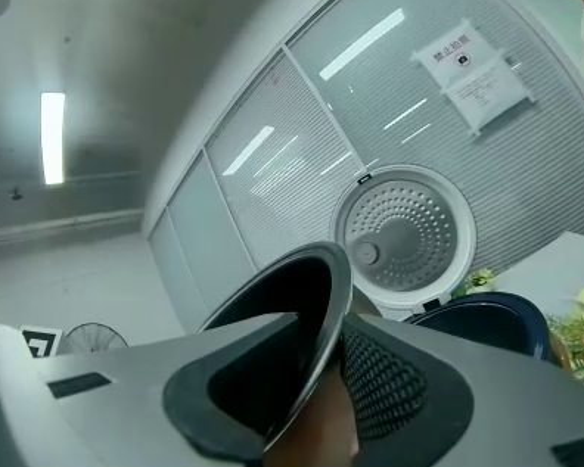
Prompt: What depth would a depth sensor at the camera report for the point at (460, 46)? I need it in feet.
Response: 2.0 ft

Prompt: Depth-wise, the point at (219, 204) or the point at (149, 257): which comes first?
Response: the point at (219, 204)

Prompt: Can you tell how far the point at (431, 136) is from the camera? I need it in feet.
Response: 2.7 ft

Prompt: distance from camera to the point at (124, 224)? I need it in feet.
Response: 10.4 ft

